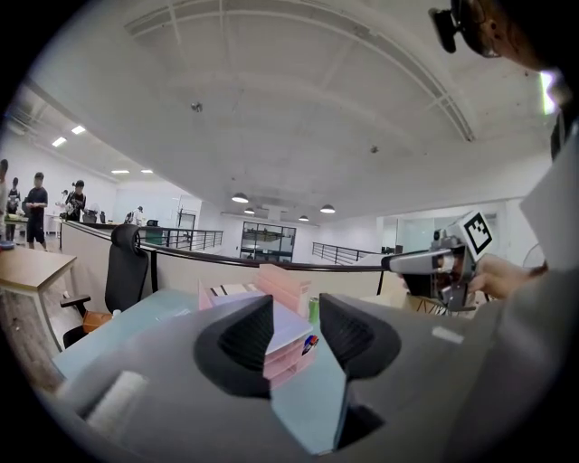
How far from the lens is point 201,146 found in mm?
2854

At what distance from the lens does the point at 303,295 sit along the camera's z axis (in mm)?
419

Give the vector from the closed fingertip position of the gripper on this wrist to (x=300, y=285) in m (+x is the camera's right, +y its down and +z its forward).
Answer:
(0.021, 0.124, 0.302)

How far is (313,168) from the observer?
3939 millimetres

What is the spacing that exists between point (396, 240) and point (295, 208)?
4902mm

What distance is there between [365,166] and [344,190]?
153.3 cm

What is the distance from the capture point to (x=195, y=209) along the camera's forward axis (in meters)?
4.618

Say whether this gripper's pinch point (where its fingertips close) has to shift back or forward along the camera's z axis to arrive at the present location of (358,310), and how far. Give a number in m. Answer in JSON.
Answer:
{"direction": "back", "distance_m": 0.050}

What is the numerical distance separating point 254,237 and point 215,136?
516.5 centimetres

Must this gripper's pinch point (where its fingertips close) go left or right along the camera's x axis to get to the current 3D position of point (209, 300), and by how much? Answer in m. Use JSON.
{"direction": "left", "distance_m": 0.205}

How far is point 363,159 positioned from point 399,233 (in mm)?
3355

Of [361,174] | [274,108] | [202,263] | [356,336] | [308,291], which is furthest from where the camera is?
[361,174]

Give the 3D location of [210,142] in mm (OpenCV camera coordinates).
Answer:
(-2157, -2318, 2914)

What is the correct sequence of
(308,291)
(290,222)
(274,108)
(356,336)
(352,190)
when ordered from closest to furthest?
(356,336), (308,291), (274,108), (352,190), (290,222)

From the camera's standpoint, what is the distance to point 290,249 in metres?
7.299

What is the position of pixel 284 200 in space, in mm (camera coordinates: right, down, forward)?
(-349, -1414, 6411)

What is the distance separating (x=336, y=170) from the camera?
389.2 centimetres

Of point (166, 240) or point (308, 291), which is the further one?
point (166, 240)

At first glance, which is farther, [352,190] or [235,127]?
[352,190]

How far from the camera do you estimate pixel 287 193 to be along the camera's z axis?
577.8cm

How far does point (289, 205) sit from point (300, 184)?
6.643ft

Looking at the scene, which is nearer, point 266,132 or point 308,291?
point 308,291

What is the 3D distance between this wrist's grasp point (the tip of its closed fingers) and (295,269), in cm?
83.3

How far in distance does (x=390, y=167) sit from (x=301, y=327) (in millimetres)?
4570

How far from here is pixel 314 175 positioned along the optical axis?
170.39 inches

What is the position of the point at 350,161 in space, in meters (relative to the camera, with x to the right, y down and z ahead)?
(1.640, -1.912, 3.388)

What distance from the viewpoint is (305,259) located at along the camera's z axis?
23.981 feet
